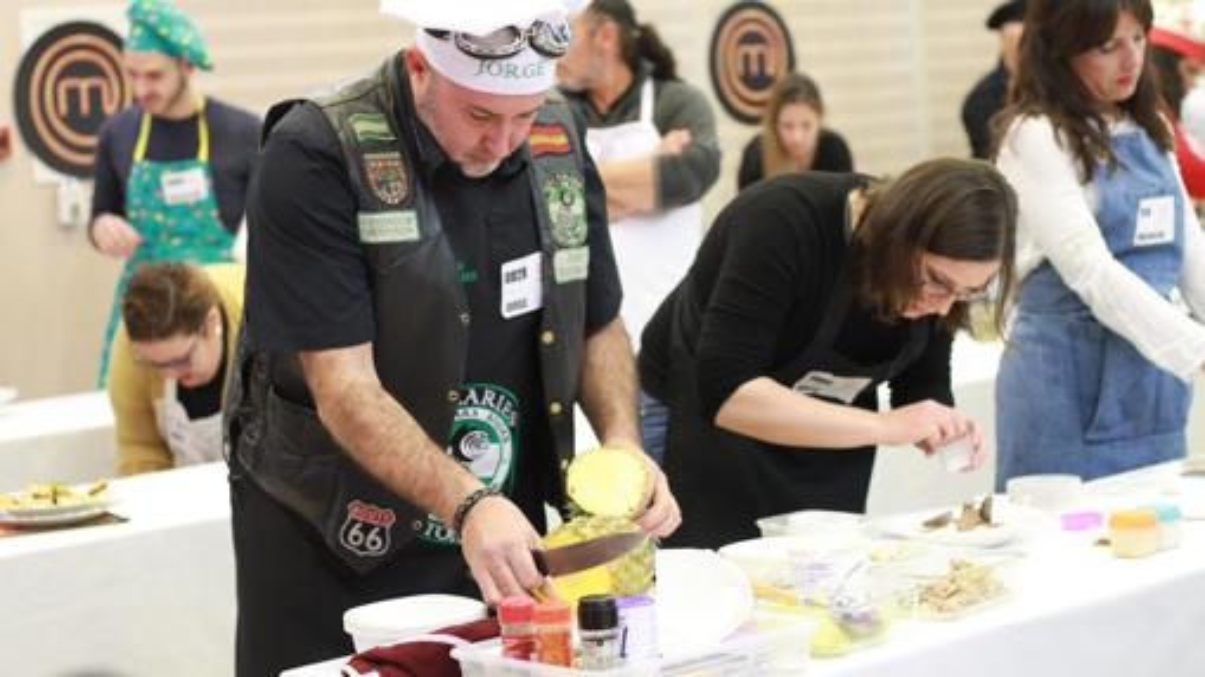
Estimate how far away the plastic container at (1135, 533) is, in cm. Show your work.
Edge pixels: (1107, 533), (1162, 533)
Physical span ≈ 7.6 cm
Span in the image = 1162 - 1107 = 55 px
Focal length ≈ 2100 px
Depth = focal length · physical span / span in the image = 2100 · 7.6 / 55 = 290.2 cm
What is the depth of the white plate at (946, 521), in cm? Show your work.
Edge pixels: (869, 524), (1022, 533)
Physical span ≈ 22.1 cm
Span in the image = √((1022 - 869)² + (533 - 524)²) = 153 px
Depth = focal length · physical span / span in the image = 2100 · 22.1 / 153 = 303.3 cm
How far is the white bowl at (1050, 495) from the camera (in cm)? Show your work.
Edge pixels: (1006, 493), (1085, 493)
Physical span ≈ 12.4 cm
Span in the image = 1085 - 1006 = 79 px
Depth = focal length · physical span / span in the image = 2100 · 12.4 / 79 = 329.6 cm
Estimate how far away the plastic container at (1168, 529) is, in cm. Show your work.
Edge pixels: (1163, 502), (1173, 548)
Physical span ≈ 6.6 cm
Span in the image = √((1173 - 1163)² + (548 - 502)²) = 47 px
Depth = focal length · physical span / span in the image = 2100 · 6.6 / 47 = 294.9 cm
